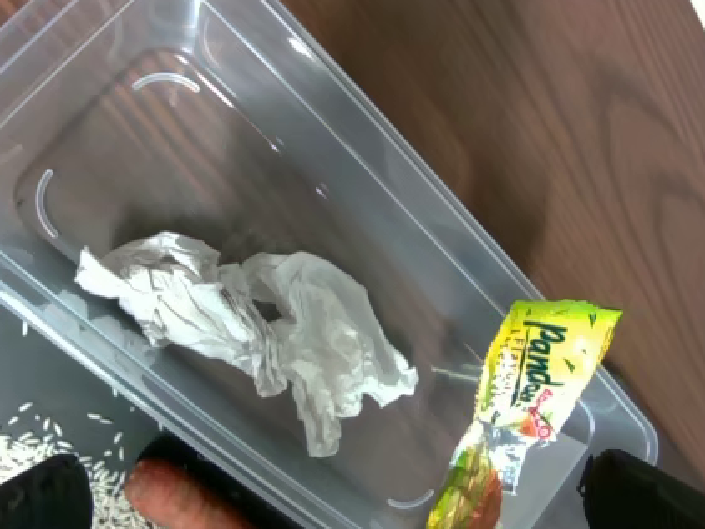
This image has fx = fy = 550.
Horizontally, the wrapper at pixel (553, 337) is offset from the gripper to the right.
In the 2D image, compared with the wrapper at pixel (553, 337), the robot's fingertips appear lower.
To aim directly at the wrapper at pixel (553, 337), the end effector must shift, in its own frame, down.
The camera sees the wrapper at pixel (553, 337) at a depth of 23.1 cm.
